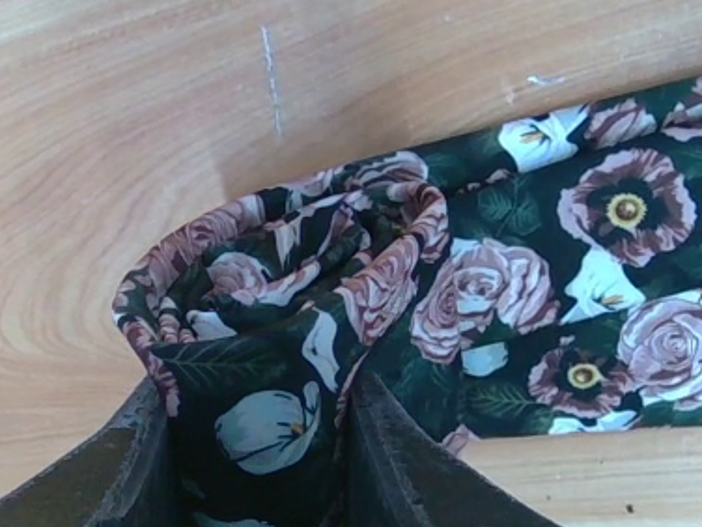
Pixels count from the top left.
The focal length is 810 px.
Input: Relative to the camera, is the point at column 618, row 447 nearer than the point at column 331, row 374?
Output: no
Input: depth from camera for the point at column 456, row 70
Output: 16.6 cm
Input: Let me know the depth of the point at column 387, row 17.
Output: 16.5 cm
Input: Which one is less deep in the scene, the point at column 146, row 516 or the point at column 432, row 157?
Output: the point at column 146, row 516
